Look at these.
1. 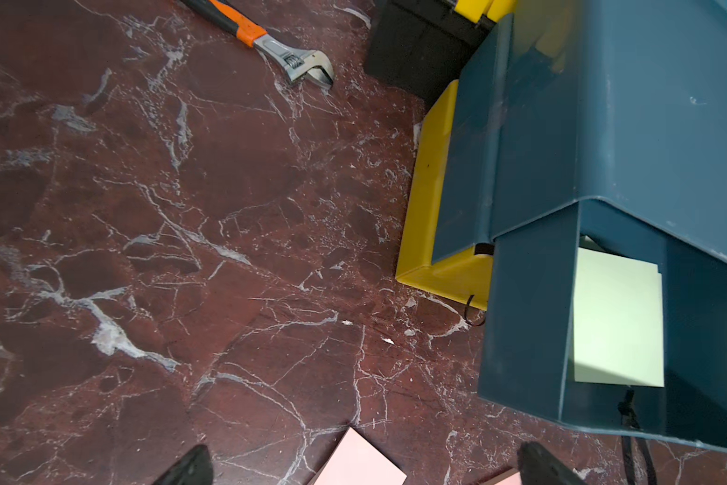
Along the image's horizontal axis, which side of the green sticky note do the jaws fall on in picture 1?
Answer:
left
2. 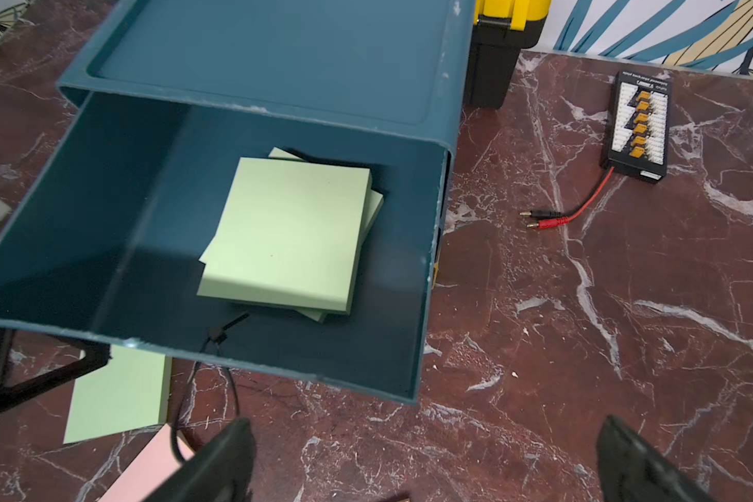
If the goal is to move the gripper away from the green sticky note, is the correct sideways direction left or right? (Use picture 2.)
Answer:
right
